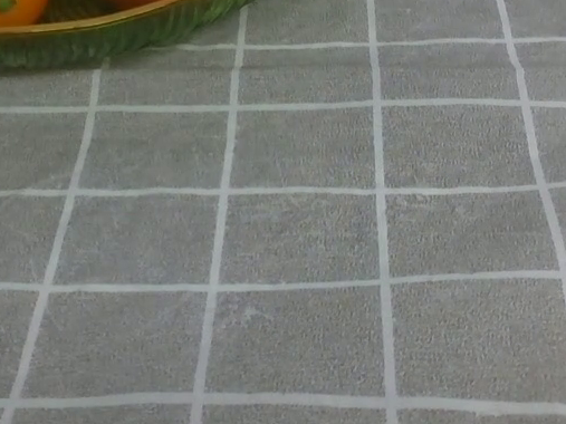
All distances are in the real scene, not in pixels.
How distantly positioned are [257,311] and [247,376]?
0.021 meters

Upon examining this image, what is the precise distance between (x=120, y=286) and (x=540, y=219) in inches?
4.83

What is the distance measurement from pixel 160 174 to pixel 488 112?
108 mm

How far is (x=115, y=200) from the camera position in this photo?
0.311m

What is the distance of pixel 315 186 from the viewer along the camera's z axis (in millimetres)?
311

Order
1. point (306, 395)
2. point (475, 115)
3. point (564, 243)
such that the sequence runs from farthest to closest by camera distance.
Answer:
point (475, 115) > point (564, 243) > point (306, 395)

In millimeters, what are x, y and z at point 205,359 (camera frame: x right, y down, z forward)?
(-20, 39, 266)

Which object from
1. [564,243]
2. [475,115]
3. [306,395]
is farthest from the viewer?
[475,115]

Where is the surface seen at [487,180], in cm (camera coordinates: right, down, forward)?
(6.2, -1.0, 30.9)

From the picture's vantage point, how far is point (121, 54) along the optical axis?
1.170ft

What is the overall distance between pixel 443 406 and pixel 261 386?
0.046m

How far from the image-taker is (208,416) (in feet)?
0.832

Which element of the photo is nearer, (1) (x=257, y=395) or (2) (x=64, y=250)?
(1) (x=257, y=395)

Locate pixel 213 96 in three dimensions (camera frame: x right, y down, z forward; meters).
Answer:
(-0.024, -0.040, 0.344)

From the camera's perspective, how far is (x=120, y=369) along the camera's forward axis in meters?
0.265

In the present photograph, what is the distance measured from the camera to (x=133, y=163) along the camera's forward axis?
32.2 cm

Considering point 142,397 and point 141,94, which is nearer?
point 142,397

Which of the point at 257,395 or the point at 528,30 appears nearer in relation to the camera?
the point at 257,395

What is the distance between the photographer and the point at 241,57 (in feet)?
1.181

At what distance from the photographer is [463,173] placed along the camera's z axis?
31.1cm

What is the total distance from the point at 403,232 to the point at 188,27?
115 millimetres

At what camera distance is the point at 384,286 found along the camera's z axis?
0.281 meters
